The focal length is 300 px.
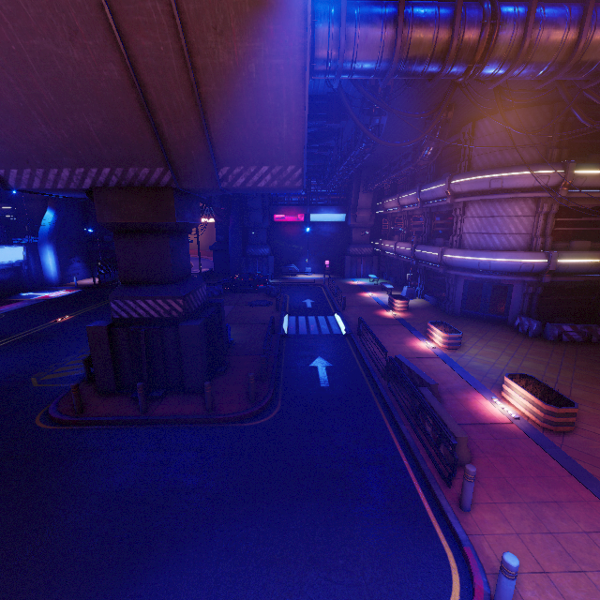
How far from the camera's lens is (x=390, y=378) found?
12.4m

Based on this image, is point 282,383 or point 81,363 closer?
point 282,383

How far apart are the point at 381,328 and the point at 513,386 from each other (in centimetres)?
858

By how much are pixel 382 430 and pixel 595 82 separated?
41.6 feet

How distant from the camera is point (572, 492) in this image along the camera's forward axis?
7.04m

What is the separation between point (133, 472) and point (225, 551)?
3.52 m

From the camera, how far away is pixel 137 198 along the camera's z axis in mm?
10242

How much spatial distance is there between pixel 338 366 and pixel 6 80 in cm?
1410

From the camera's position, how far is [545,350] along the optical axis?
15.2m

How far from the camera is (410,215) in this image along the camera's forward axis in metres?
29.4

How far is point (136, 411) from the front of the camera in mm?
10258

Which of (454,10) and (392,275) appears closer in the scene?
(454,10)

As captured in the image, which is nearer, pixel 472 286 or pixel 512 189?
pixel 512 189

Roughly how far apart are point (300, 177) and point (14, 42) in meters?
7.45

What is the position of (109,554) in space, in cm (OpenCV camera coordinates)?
(-377, 502, 592)

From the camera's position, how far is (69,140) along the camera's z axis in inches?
345

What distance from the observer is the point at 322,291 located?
30750 millimetres

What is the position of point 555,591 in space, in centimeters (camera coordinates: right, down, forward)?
(437, 498, 513)

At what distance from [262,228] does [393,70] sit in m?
29.0

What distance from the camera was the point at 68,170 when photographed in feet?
31.4

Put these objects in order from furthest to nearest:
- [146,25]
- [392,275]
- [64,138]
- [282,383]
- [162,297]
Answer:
[392,275] > [282,383] > [162,297] > [64,138] > [146,25]

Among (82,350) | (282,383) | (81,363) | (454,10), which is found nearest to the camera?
(454,10)

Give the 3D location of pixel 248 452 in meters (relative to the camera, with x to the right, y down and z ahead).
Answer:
(-1.47, 4.37, 8.61)
